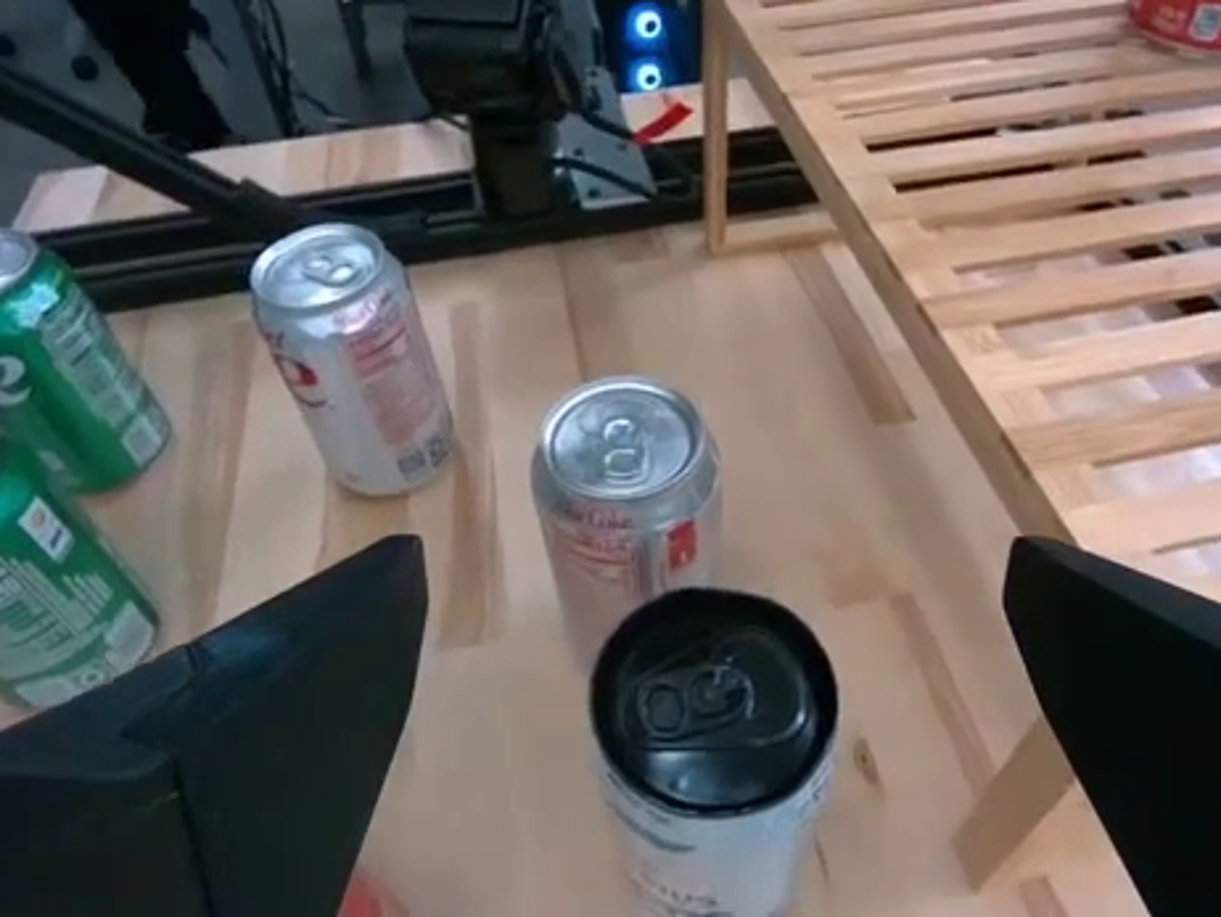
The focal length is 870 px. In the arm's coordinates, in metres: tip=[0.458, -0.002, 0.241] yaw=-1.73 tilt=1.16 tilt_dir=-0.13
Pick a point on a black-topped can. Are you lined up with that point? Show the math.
Black-topped can: pixel (709, 735)
Spot straight below the gripper: (743, 855)
Gap right in the picture ≈ -0.006 m
Gap up in the picture ≈ 0.022 m
Picture right, in the arm's axes = (cos(yaw), sin(yaw)) = (cos(-1.73), sin(-1.73)) = (-0.159, -0.987)
Picture up, in the arm's axes = (-sin(yaw), cos(yaw)) = (0.987, -0.159)
Move = gap right × picture right + gap up × picture up = -0.006 × (-0.159, -0.987) + 0.022 × (0.987, -0.159) = (0.023, 0.002) m
Goal = tip + move = (0.458, -0.002) + (0.023, 0.002) = (0.481, 0.000) m
Distance to move = √(0.023² + 0.002²) = 0.023 m
Lined up (within 0.02 m)? 0.023 ≥ 0.02, so no
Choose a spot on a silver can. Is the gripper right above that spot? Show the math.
Silver can: pixel (625, 506)
Spot straight below the gripper: (743, 855)
Gap right in the picture ≈ -0.030 m
Gap up in the picture ≈ 0.115 m
Picture right, in the arm's axes = (cos(yaw), sin(yaw)) = (cos(-1.73), sin(-1.73)) = (-0.159, -0.987)
Picture up, in the arm's axes = (-sin(yaw), cos(yaw)) = (0.987, -0.159)
Move = gap right × picture right + gap up × picture up = -0.030 × (-0.159, -0.987) + 0.115 × (0.987, -0.159) = (0.118, 0.011) m
Goal = tip + move = (0.458, -0.002) + (0.118, 0.011) = (0.576, 0.009) m
Distance to move = √(0.118² + 0.011²) = 0.119 m
Lined up (within 0.02 m)? 0.119 ≥ 0.02, so no
